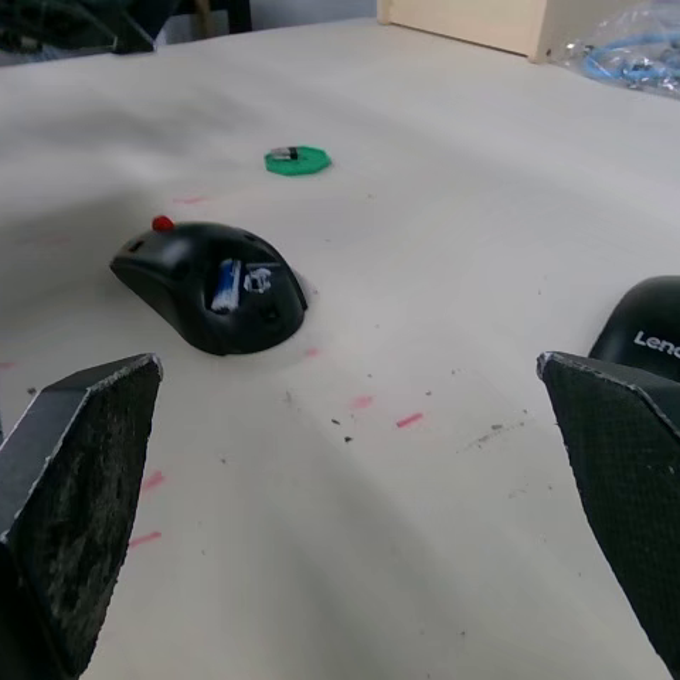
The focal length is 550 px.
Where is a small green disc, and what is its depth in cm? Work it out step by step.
Position in the image: (312, 159)
Opposite edges: (265, 160), (330, 160)
Size in pixels = 330 - 265 = 65 px
Physical size ≈ 4.7 cm
Depth = focal length × physical size / size in pixels = 550 × 4.7 / 65 = 39.8 cm
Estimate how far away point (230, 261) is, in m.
0.26
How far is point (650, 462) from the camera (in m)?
0.07
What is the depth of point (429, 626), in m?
0.14
